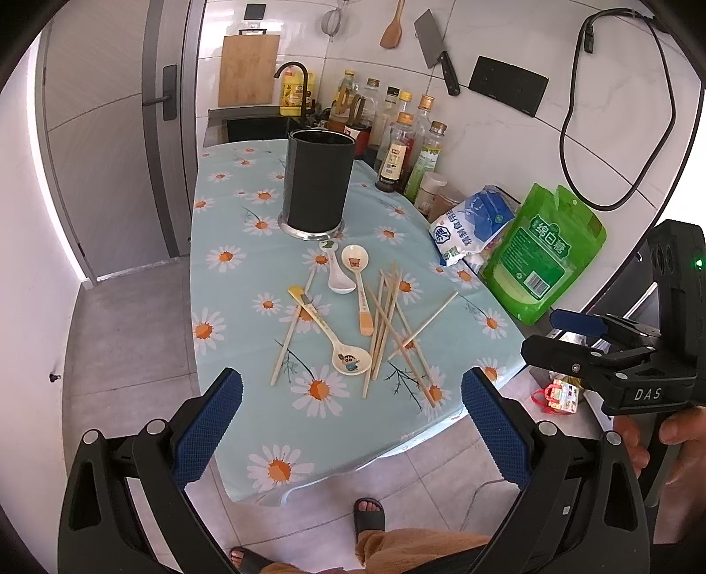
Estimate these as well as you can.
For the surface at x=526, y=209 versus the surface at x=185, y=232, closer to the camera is the surface at x=526, y=209.
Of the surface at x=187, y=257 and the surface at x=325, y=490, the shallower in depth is the surface at x=325, y=490.
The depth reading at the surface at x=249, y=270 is 372 mm.
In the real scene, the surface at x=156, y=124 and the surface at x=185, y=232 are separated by 680 mm, point to point.
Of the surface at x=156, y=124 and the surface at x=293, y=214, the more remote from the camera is the surface at x=156, y=124.
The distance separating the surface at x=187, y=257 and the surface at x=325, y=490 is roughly 1536 mm.
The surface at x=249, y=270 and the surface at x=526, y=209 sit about 453 mm from each other.
